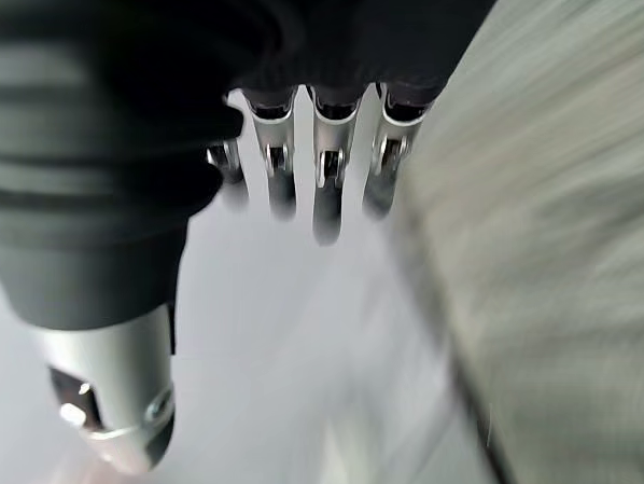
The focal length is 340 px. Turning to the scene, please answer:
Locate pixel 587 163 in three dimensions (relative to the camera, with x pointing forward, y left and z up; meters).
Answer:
(0.587, -0.431, 0.126)

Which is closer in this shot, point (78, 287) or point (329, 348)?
point (78, 287)

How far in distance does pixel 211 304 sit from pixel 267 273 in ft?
0.378

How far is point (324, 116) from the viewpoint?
0.139 m

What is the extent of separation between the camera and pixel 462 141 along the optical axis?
709 millimetres

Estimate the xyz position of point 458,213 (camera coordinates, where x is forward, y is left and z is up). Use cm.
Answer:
(73.7, -28.5, 5.7)

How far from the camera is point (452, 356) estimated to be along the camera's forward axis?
31.37 inches

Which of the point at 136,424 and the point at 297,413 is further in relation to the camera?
the point at 297,413

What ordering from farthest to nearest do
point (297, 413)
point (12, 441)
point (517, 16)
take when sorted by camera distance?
point (517, 16), point (297, 413), point (12, 441)

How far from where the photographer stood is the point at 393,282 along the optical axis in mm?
779

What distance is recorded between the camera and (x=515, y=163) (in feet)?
2.145

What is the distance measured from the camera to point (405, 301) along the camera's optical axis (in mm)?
785

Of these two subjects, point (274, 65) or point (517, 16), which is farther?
point (517, 16)

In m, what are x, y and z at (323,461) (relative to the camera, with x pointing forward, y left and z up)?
(0.507, -0.002, -0.341)

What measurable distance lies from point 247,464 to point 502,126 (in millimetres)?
703

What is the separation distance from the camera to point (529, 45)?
0.613 meters

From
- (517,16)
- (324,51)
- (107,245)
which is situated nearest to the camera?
(107,245)

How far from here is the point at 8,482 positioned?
0.959ft

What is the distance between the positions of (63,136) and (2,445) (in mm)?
433

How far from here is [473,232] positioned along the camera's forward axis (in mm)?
724

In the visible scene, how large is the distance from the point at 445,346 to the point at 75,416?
32.97 inches

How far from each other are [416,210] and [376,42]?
750 millimetres

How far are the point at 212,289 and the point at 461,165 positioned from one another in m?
0.545
